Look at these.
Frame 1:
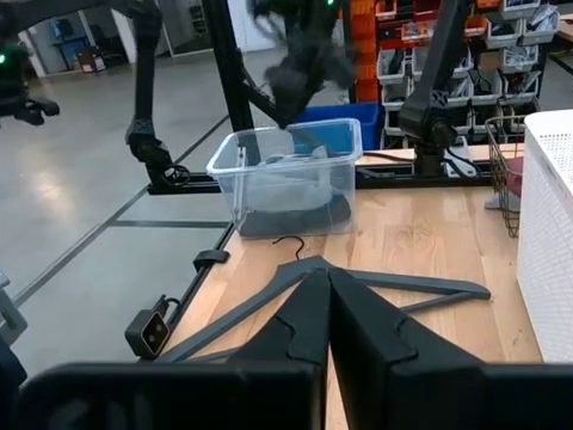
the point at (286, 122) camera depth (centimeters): 61.8
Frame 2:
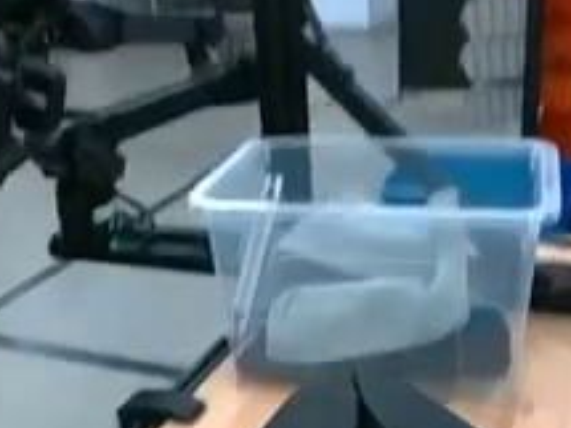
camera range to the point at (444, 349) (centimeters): 61.3
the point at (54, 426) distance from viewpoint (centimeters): 220.6
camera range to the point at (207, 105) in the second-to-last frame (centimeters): 469.8
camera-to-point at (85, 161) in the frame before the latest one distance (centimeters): 393.4
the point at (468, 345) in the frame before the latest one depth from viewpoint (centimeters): 44.9
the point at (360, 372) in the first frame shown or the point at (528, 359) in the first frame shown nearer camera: point at (360, 372) in the first frame shown
